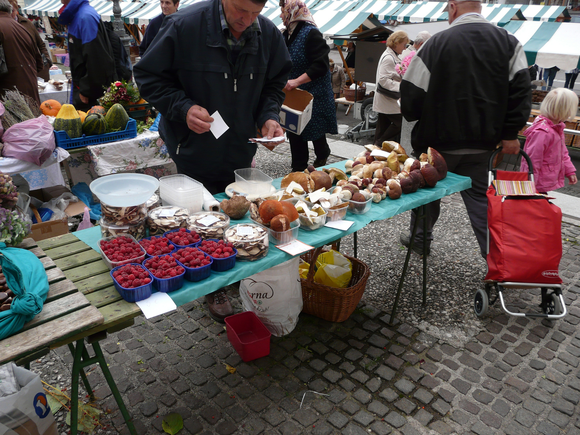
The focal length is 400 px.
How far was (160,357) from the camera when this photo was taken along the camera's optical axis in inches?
105

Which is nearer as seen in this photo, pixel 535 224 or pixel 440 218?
pixel 535 224

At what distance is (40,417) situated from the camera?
66.4 inches

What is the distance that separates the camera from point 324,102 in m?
4.82

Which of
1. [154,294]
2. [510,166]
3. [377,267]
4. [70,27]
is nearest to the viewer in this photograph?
[154,294]

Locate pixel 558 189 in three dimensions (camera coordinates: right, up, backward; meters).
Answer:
(3.75, 0.39, -5.63)

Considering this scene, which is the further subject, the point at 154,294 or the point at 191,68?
the point at 191,68

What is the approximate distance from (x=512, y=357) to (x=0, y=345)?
284 cm

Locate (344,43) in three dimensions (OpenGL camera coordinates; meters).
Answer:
(1.49, 4.71, -10.91)

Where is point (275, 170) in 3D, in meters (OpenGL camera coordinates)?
(-0.22, 0.69, -5.98)

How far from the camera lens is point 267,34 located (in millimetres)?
2639

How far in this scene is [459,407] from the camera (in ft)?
7.57

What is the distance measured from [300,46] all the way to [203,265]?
11.3 feet

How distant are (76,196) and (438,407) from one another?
392 centimetres

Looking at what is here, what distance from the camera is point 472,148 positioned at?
123 inches

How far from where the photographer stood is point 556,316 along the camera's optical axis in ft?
9.32

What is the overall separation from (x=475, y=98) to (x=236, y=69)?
1737mm

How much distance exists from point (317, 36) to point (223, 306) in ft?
10.1

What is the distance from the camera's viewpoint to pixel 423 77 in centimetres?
307

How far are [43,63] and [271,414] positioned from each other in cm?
594

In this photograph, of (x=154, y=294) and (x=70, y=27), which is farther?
(x=70, y=27)

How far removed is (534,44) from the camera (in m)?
7.17

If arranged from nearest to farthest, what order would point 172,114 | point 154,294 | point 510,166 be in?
point 154,294 → point 172,114 → point 510,166
